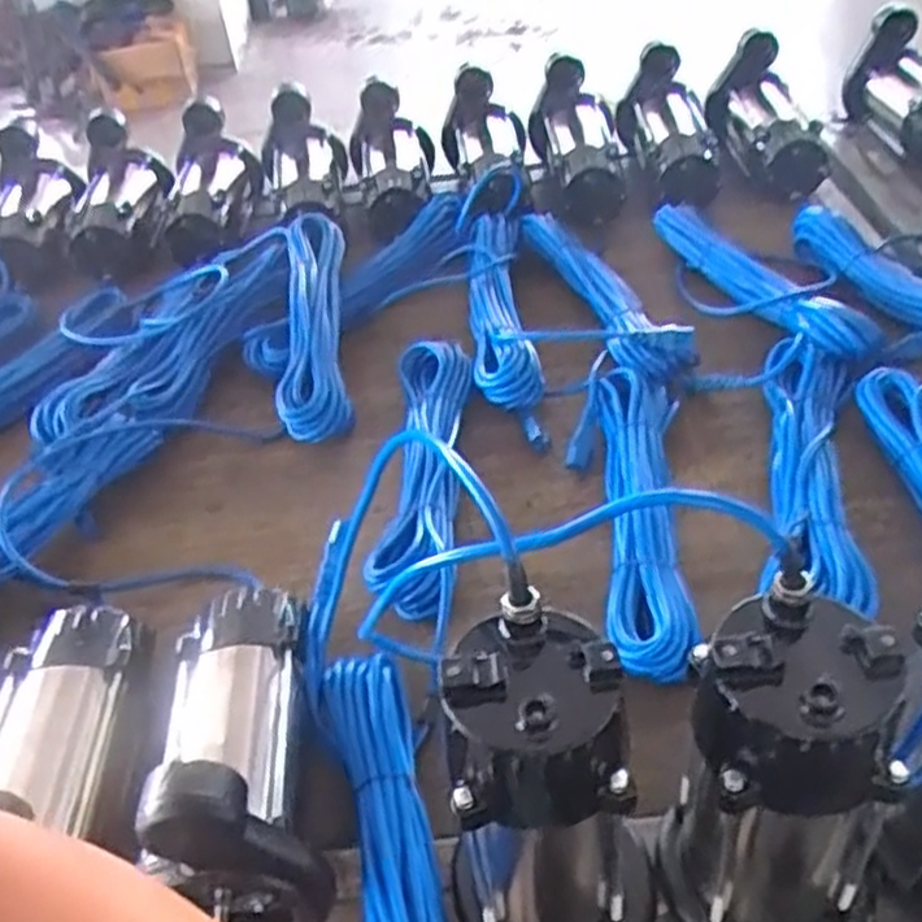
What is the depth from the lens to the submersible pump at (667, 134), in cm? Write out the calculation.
Edges: (642, 52), (706, 205)
Real size parallel to the image plane ~ 22.3 cm
Apparent size = sqrt((706 - 642)**2 + (205 - 52)**2) = 166 px
Focal length ~ 940 px
Distance from the camera = focal length * real size / apparent size = 940 * 22.3 / 166 = 126.3 cm
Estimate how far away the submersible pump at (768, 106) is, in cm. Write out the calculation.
Edges: (738, 43), (813, 192)
Real size parallel to the image plane ~ 22.4 cm
Apparent size = sqrt((813 - 738)**2 + (192 - 43)**2) = 167 px
Distance from the camera = focal length * real size / apparent size = 940 * 22.4 / 167 = 126.1 cm
